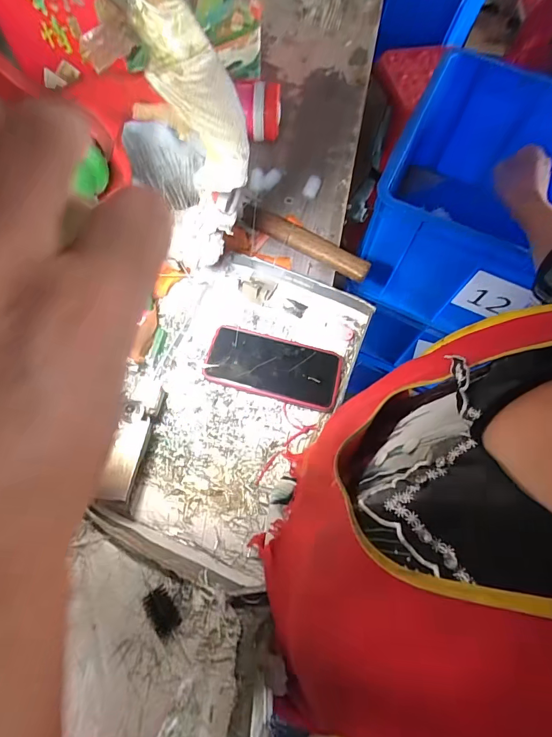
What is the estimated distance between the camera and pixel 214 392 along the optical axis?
18.20 inches

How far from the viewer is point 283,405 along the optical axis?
47.2 centimetres

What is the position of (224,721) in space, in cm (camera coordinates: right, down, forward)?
(-4.6, 31.5, 35.4)

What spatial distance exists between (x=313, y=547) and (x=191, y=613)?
0.185m

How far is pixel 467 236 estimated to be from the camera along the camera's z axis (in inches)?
23.06

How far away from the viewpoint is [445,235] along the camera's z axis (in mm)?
598

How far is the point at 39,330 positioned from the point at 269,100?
0.643 metres

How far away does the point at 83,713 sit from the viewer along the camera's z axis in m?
0.356

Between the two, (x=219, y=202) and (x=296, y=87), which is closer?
(x=219, y=202)

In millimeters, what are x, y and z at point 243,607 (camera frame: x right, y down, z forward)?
(-32, 235, 389)

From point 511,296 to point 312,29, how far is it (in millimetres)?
671

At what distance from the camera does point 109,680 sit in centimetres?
36.7

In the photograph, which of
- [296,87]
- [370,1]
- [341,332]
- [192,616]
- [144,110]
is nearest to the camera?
[144,110]

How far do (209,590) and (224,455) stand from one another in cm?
13.4

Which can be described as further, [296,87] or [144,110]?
[296,87]

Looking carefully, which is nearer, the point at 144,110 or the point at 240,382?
the point at 144,110

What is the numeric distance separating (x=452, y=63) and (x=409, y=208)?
0.331m

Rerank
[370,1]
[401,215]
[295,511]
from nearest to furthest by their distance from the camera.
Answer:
[295,511]
[401,215]
[370,1]

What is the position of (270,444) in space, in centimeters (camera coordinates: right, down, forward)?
(-0.6, 8.8, 45.6)

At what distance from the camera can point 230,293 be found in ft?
1.717

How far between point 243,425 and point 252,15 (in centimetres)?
58.0

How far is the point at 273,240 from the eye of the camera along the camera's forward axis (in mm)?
564

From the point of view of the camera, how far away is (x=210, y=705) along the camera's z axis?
0.356 m
